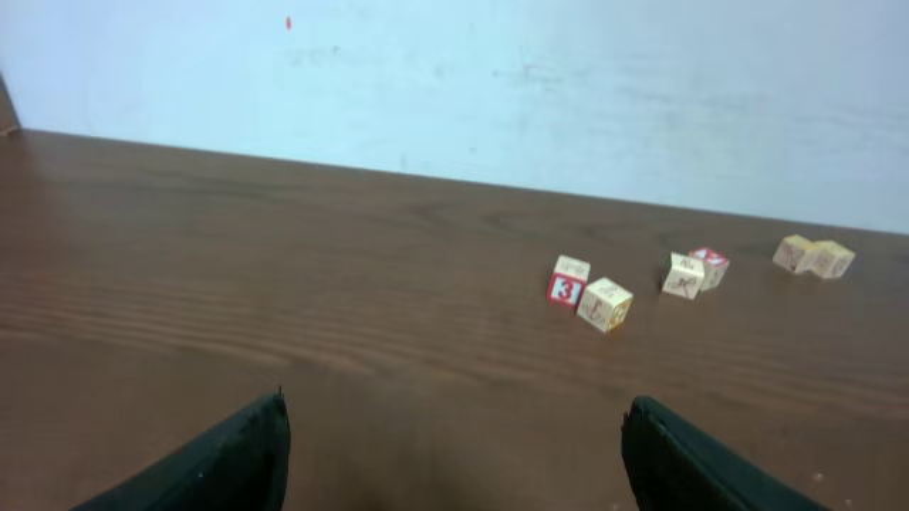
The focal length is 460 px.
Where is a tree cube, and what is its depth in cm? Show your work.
Position in the image: (604, 305)
Endpoints: (584, 292), (625, 317)
Apparent span = √((625 − 584)² + (317 − 292)²) = 48 px
True span ≈ 4.2 cm
Distance from the camera = focal length × true span / apparent span = 460 × 4.2 / 48 = 40.2 cm
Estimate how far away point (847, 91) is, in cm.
54.4
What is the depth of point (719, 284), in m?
0.47
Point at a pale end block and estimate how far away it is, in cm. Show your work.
Position in the image: (683, 278)
Endpoints: (679, 296), (689, 257)
Apparent span = √((689 − 679)² + (296 − 257)²) = 40 px
True span ≈ 3.8 cm
Distance from the camera = focal length × true span / apparent span = 460 × 3.8 / 40 = 43.7 cm
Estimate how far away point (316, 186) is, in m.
0.56
